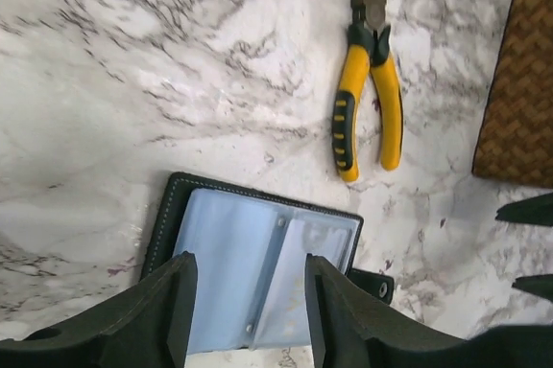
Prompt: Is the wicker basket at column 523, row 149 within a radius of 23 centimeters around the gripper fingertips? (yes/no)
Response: no

